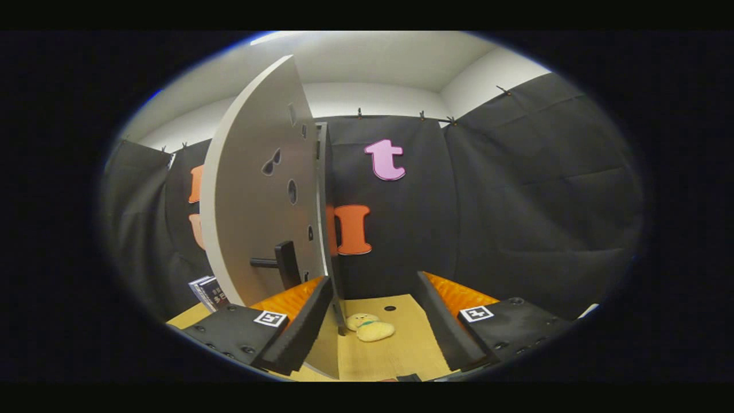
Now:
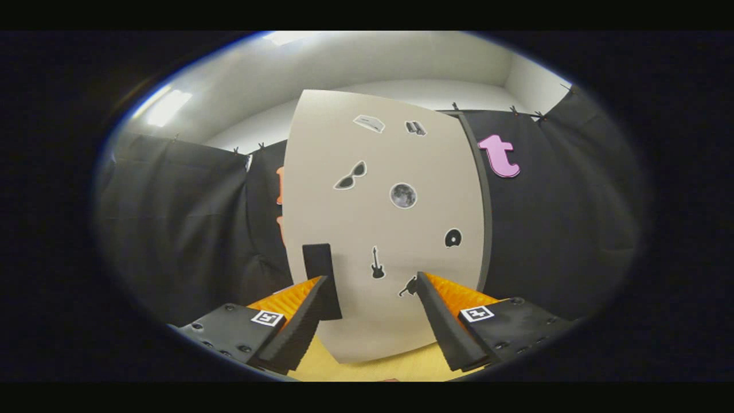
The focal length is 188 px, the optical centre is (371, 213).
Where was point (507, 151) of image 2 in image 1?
[394, 155]
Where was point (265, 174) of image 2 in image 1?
[183, 173]
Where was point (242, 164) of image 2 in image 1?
[166, 163]
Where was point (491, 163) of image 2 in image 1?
[373, 167]
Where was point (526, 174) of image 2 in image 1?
[410, 177]
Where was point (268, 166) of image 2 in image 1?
[186, 165]
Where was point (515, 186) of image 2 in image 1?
[397, 188]
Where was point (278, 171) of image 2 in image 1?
[193, 170]
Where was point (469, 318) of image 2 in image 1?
on the gripper
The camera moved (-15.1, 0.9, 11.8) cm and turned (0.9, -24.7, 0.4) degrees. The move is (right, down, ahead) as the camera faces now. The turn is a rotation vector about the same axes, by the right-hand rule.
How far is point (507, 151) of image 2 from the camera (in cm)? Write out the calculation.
In image 1: (394, 155)
Lens distortion: too large to triangulate
Depth by eye ≈ 65.9 cm
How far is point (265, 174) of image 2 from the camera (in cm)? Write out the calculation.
In image 1: (183, 173)
Lens distortion: too large to triangulate
Depth by eye ≈ 114.3 cm
